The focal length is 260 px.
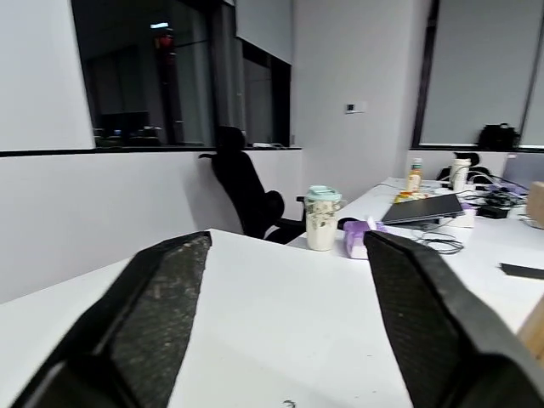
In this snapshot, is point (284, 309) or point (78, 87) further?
point (78, 87)

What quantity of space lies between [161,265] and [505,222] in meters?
1.165

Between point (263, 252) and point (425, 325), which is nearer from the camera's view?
point (425, 325)

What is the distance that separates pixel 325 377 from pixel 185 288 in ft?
0.917

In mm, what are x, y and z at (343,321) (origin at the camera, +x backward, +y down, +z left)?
(-386, 150, -93)

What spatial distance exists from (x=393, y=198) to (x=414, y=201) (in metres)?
0.211

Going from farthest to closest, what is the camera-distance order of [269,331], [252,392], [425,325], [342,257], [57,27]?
[57,27], [342,257], [269,331], [252,392], [425,325]

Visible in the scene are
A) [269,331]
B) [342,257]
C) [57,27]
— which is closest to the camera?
[269,331]

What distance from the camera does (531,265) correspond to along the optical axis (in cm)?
58.1

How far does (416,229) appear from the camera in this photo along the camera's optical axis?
0.819 metres

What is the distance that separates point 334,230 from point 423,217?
0.369 m

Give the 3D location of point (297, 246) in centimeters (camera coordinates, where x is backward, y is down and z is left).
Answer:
(-65.8, 6.6, -4.2)

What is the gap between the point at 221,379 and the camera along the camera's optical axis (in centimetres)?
28.8

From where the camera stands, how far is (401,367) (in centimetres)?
7.3

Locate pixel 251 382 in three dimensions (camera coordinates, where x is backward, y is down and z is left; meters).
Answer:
(-0.286, 0.178, 0.034)

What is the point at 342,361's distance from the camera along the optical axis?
316 mm

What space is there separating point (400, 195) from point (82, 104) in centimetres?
131.6

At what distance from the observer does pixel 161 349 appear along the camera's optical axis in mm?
65

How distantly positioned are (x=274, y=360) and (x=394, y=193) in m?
1.250

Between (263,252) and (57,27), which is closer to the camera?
(263,252)

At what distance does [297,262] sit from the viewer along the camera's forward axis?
1.858ft

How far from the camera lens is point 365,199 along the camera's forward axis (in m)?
1.220

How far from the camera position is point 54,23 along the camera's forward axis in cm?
86.5
